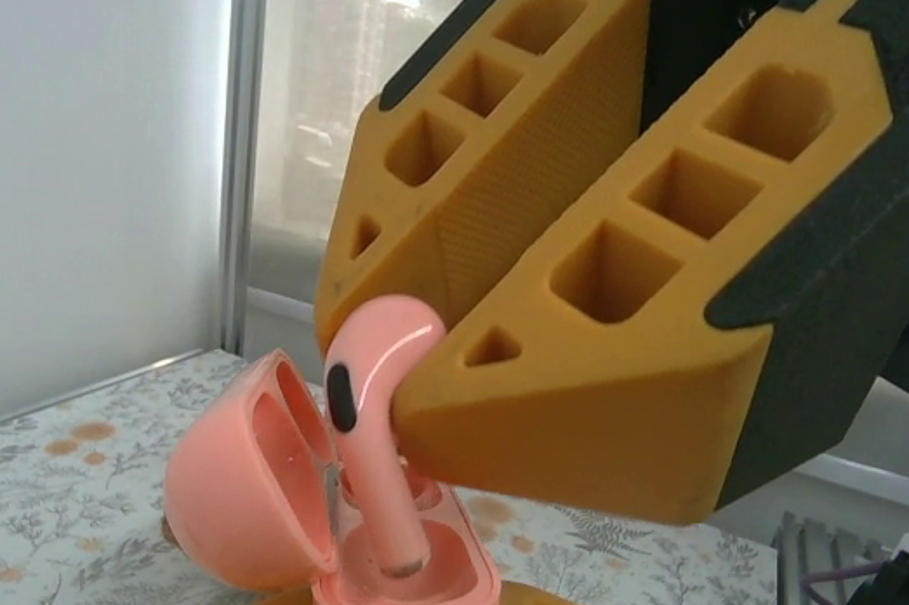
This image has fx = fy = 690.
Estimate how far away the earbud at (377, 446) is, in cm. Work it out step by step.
Real span ≈ 2.9 cm
Edges: (370, 548), (388, 297)
Span in the image = √((388 - 370)² + (548 - 297)²) = 252 px
Depth = focal length · real span / span in the image = 690 · 2.9 / 252 = 7.9 cm
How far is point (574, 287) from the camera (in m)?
0.077
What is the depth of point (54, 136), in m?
0.697
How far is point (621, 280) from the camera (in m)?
0.076
